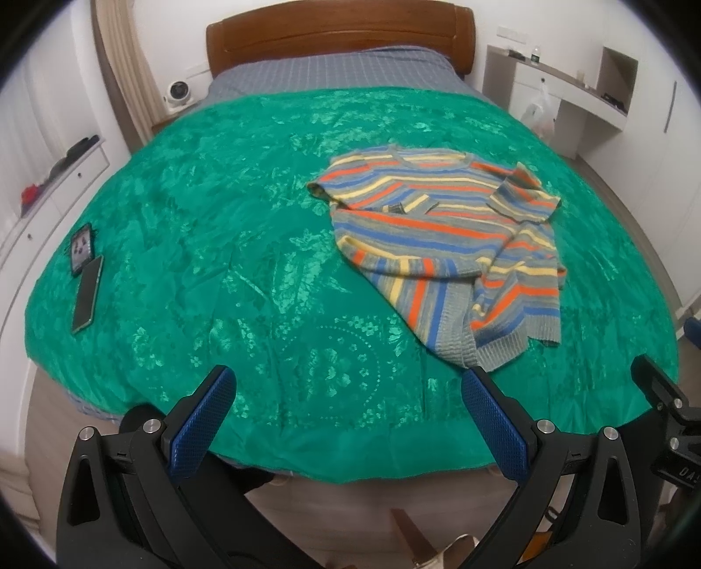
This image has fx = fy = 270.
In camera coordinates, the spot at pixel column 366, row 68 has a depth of 1044 millimeters.
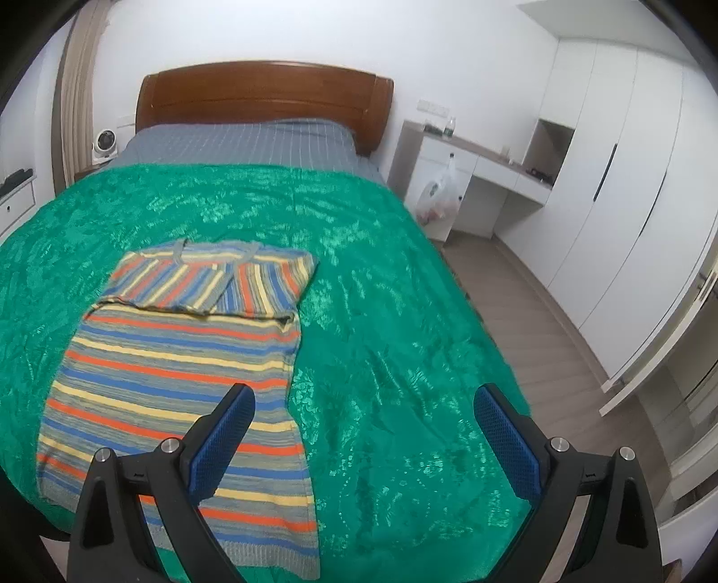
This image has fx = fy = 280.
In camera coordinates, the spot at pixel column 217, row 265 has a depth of 422 millimeters.
